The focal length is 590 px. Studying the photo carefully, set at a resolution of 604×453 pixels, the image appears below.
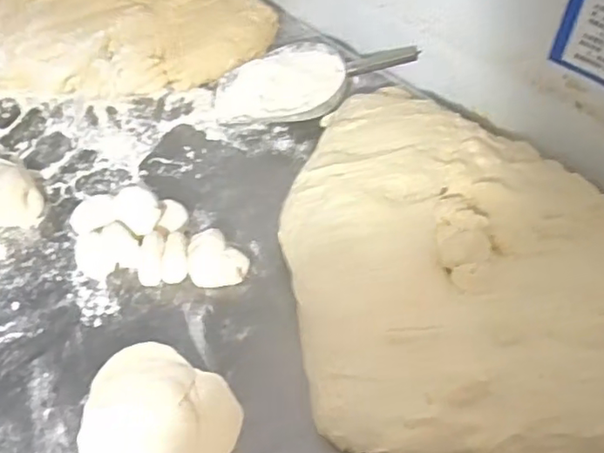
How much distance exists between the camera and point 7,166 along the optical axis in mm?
823

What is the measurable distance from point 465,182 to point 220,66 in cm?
47.6

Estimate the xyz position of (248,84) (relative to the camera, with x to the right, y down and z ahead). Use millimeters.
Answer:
(-82, -221, 919)

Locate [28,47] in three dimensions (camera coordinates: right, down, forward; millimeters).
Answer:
(-441, -289, 960)

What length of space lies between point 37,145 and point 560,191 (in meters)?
0.743

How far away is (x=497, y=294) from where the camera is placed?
1.985ft

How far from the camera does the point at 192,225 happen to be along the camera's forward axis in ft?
2.634

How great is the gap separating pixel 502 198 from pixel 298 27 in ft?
1.726

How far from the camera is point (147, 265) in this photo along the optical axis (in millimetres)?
740

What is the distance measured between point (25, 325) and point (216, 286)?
236 millimetres

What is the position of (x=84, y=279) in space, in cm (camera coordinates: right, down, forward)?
(-27.9, 6.7, 76.1)

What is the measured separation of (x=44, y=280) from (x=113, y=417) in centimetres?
22.5

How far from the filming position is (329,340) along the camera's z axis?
63.6 centimetres

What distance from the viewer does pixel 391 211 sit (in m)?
0.685

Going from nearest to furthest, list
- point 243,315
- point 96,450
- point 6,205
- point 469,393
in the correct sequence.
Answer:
1. point 469,393
2. point 96,450
3. point 243,315
4. point 6,205

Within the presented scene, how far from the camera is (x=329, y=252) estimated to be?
680 mm

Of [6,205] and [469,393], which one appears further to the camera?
[6,205]

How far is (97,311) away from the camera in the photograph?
72.9 centimetres

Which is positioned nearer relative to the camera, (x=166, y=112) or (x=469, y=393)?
(x=469, y=393)

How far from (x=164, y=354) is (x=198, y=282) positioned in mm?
98

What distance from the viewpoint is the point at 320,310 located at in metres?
0.658

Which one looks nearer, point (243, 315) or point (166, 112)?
point (243, 315)

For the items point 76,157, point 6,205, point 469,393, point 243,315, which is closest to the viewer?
point 469,393
